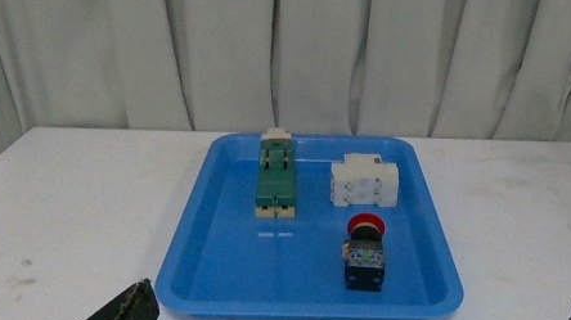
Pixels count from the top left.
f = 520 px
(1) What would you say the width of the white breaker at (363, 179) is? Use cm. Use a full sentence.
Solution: The real-world width of the white breaker at (363, 179) is close to 7.6 cm.
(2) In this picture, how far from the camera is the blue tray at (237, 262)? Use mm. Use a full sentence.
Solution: The blue tray at (237, 262) is at a depth of 511 mm.
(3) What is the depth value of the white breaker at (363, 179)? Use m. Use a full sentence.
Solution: The distance between the lens and the white breaker at (363, 179) is 0.582 m.
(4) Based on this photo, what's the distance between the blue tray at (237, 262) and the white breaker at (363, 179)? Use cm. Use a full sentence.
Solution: The 3D distance between the blue tray at (237, 262) and the white breaker at (363, 179) comes to 17.2 cm.
